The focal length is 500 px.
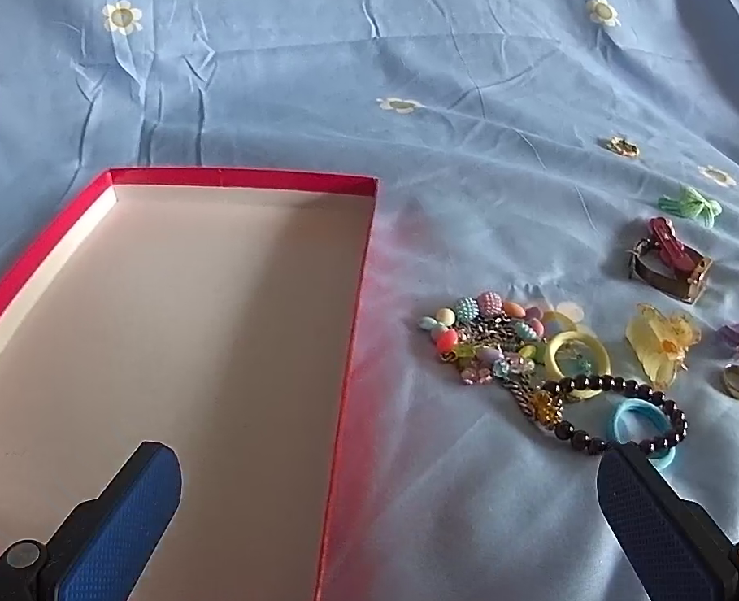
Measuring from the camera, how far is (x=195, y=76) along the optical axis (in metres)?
0.48

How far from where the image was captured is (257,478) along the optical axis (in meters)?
0.19

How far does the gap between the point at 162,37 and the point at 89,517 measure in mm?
537

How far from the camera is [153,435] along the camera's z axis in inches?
8.07

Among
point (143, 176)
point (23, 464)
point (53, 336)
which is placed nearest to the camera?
point (23, 464)

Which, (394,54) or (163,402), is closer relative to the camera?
(163,402)

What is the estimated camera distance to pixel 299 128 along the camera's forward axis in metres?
0.42

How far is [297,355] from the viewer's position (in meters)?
0.24

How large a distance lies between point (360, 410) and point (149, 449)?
0.13 m

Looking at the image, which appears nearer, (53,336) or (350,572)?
(350,572)

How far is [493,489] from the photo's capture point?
0.602 feet

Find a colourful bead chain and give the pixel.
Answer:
(486, 336)

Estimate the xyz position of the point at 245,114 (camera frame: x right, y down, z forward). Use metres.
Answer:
(-0.122, -0.183, 0.459)

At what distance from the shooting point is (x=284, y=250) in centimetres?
31.2

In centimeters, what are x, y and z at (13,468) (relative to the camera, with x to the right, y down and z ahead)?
(-16.8, 7.8, 18.2)

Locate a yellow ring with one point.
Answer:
(575, 360)

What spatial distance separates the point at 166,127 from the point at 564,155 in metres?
0.38

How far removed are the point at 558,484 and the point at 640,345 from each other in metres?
0.10

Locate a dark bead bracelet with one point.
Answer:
[624, 413]

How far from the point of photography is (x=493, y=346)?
245 millimetres
